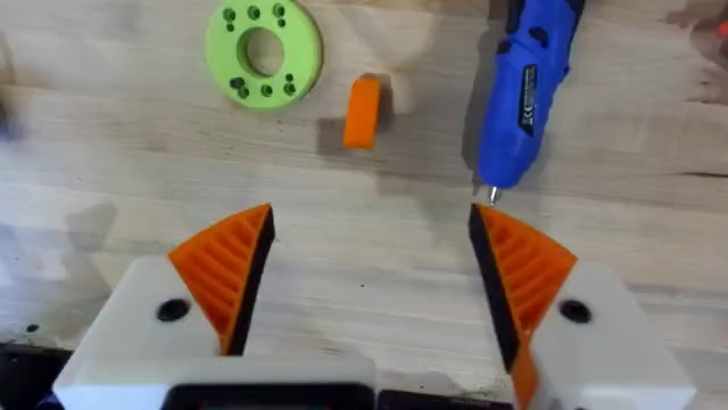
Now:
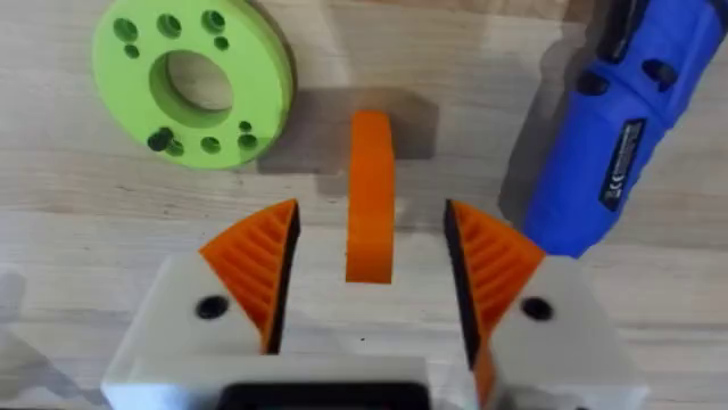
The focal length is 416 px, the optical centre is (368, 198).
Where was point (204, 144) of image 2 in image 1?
[262, 89]
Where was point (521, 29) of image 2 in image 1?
[462, 24]
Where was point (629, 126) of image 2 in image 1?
[527, 70]
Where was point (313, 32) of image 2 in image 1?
[335, 24]
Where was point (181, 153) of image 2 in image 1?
[246, 95]
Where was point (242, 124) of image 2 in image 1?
[288, 76]
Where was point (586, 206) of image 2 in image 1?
[511, 131]
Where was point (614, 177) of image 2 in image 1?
[525, 107]
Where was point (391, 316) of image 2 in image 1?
[386, 261]
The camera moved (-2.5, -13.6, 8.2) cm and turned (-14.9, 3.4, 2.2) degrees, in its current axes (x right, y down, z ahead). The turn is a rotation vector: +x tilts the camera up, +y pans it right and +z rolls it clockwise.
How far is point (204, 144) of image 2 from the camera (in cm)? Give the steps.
In image 1: (262, 89)
Lens distortion: small
With the camera's turn undone = (262, 89) rotated by (14.9, -3.4, -2.2) degrees = (215, -36)
Shift in y = -36 - 144 = -180 px
Pixels from centre = -36 - 198 = -234 px
Depth = (focal length * move down - pixels from centre * move ahead) / shift = (416 * (-13.6) - (-234) * 8.2) / (-180) = (-5657.6 - (-1918.8)) / (-180) = -3738.8 / (-180) = 20.8 cm
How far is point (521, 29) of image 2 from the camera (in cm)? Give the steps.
In image 1: (462, 24)
Lens distortion: small
With the camera's turn undone = (462, 24) rotated by (14.9, -3.4, -2.2) degrees = (439, -123)
Shift in y = -123 - 29 = -152 px
Pixels from centre = -123 - 198 = -321 px
Depth = (focal length * move down - pixels from centre * move ahead) / shift = (416 * (-13.6) - (-321) * 8.2) / (-152) = (-5657.6 - (-2632.2)) / (-152) = -3025.4 / (-152) = 19.9 cm
